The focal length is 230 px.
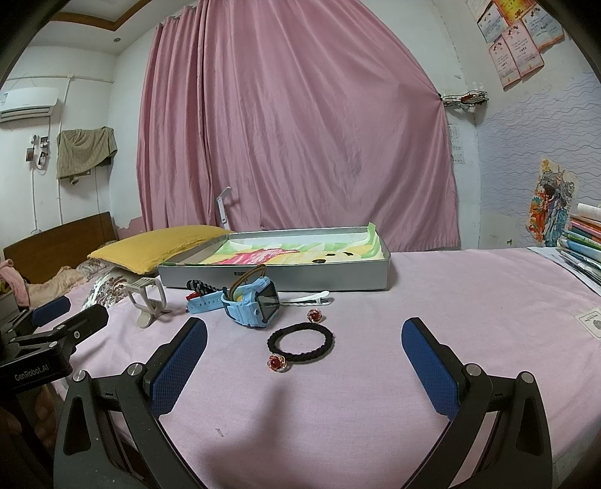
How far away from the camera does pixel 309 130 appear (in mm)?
1275

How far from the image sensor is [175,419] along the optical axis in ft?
0.353

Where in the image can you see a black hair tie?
(300, 342)

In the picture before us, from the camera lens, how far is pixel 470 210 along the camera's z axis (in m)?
1.193

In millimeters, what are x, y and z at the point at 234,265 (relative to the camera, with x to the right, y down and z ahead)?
(-87, 15, 288)

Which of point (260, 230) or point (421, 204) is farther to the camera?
point (260, 230)

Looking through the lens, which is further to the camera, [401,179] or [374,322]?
[401,179]

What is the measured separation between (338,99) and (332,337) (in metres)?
1.410

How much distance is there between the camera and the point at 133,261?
0.554 metres

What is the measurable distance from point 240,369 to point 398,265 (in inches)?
10.88

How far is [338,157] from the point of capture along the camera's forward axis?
1.290 m

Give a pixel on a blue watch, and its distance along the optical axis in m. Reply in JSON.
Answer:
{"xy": [251, 304], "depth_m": 0.201}

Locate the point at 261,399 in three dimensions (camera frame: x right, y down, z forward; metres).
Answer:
(-0.027, 0.098, 0.132)

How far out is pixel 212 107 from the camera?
1346 mm

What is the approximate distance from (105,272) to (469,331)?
3.389 ft

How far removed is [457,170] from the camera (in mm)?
1149

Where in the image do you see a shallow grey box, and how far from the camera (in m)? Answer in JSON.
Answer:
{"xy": [337, 278], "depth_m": 0.271}

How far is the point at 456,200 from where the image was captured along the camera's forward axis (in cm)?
118.2

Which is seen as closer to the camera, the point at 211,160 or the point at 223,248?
the point at 223,248

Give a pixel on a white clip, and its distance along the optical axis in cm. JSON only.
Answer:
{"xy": [308, 300], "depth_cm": 25.3}

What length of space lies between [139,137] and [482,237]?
2.798m
